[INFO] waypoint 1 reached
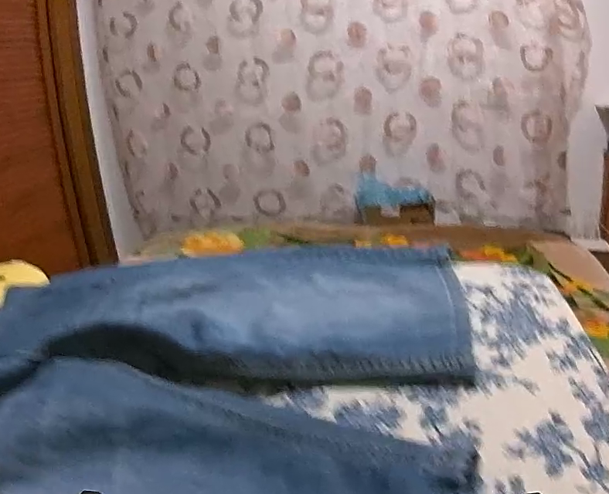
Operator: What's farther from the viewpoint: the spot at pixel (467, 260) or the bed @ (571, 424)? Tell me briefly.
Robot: I think the spot at pixel (467, 260).
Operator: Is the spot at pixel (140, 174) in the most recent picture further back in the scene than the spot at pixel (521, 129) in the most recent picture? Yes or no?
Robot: yes
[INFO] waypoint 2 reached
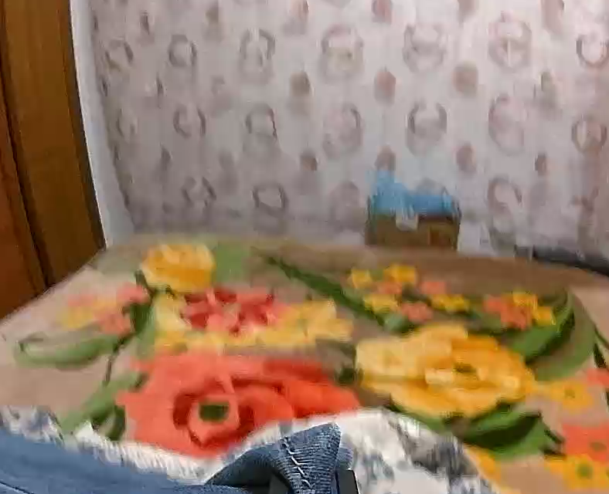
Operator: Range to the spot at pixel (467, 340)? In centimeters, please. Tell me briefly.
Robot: I'd estimate 84.6 centimeters.
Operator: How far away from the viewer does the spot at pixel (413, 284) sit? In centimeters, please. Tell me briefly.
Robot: That's 106.9 centimeters.
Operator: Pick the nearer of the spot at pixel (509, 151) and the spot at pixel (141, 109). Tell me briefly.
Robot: Closer: the spot at pixel (509, 151)
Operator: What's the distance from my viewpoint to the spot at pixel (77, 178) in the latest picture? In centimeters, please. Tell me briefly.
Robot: Roughly 193.6 centimeters from the viewpoint.
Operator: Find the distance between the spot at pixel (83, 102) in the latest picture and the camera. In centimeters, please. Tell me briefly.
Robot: Maybe 194.6 centimeters.
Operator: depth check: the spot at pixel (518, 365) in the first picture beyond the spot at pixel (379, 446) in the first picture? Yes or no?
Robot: yes
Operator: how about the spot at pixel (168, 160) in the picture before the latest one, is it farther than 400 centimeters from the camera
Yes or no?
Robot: no
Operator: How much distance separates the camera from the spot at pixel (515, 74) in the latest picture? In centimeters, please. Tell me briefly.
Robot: 156.2 centimeters from the camera.
